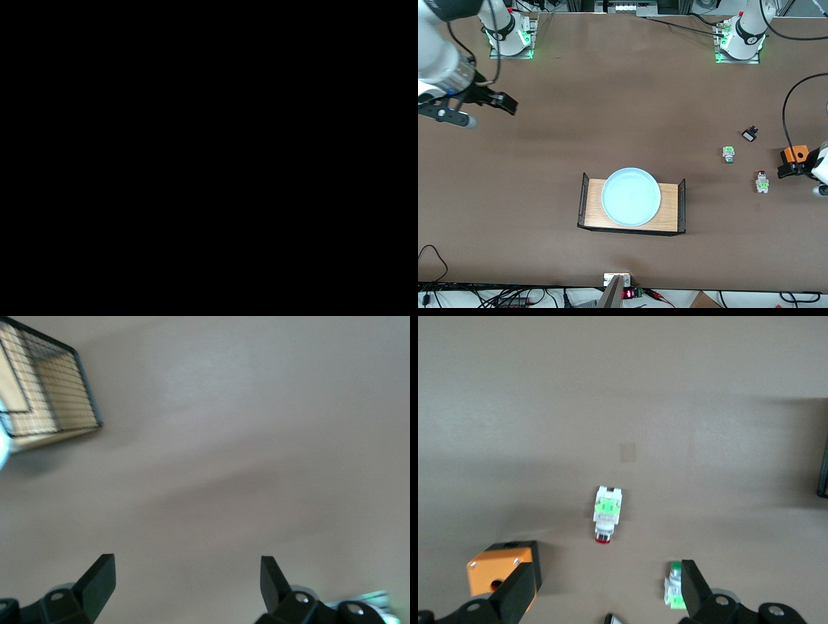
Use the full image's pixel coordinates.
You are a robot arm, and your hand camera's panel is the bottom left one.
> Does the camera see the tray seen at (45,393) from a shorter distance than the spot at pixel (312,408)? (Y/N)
Y
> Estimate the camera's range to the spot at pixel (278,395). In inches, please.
19.7 inches
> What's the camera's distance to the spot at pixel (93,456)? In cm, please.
54.4 centimeters
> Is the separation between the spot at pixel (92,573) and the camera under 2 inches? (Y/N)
N
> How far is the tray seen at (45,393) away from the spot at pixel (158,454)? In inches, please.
9.1 inches
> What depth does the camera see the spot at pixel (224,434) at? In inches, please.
20.6 inches
